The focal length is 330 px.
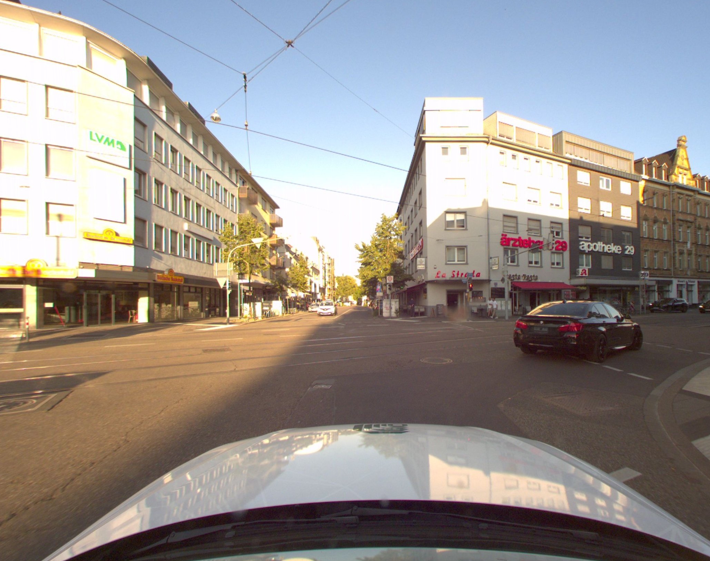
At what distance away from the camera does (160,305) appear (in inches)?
1251

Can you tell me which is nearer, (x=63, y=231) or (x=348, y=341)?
(x=348, y=341)

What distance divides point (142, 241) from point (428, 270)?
21627mm

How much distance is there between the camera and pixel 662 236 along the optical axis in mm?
40531

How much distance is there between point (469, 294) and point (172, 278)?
2055 centimetres

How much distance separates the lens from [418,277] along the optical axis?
34742 millimetres

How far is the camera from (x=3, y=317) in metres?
21.2

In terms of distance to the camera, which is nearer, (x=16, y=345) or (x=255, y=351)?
(x=255, y=351)

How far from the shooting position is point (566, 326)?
700 centimetres

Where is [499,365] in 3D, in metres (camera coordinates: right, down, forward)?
(3.24, 1.87, 7.16)

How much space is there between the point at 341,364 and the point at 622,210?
44713mm

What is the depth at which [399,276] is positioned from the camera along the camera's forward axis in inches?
1294

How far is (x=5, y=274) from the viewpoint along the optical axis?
54.9 feet

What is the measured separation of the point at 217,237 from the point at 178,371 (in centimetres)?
2769

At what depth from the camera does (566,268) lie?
110 ft

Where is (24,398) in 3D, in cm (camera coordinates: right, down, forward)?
(-503, 180, 538)

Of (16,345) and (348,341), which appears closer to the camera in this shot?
(348,341)

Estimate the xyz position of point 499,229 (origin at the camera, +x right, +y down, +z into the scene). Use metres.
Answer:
(13.44, -4.58, 30.32)

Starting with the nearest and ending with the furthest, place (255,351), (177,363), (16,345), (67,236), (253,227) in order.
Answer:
1. (177,363)
2. (255,351)
3. (16,345)
4. (67,236)
5. (253,227)

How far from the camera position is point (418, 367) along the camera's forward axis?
23.3 ft

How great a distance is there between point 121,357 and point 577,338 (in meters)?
11.6

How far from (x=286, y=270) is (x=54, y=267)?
4373cm

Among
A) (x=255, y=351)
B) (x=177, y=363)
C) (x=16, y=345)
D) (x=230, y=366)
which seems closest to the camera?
(x=230, y=366)
